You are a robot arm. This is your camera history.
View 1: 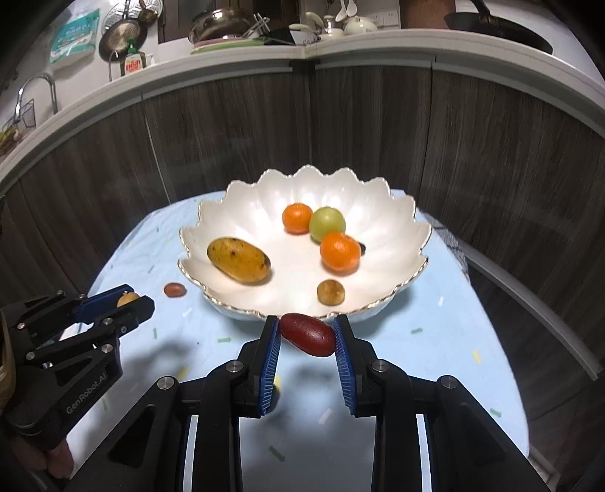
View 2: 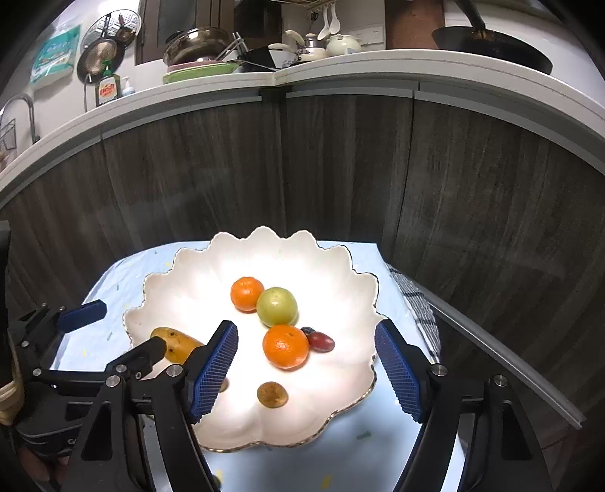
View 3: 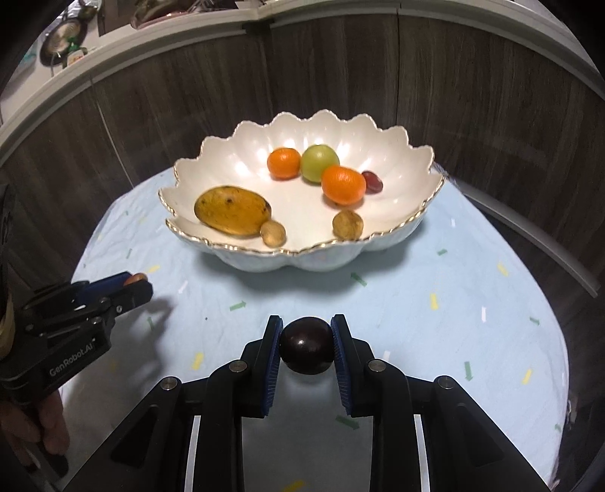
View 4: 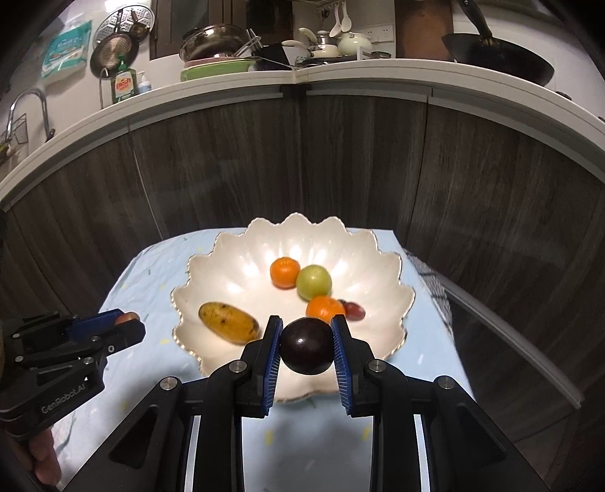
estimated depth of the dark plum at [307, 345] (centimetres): 10.3
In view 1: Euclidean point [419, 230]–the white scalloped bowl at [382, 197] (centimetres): 9.4
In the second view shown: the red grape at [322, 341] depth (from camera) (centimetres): 23.1
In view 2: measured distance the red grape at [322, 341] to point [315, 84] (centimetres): 47.6
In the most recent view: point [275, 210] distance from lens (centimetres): 69.7
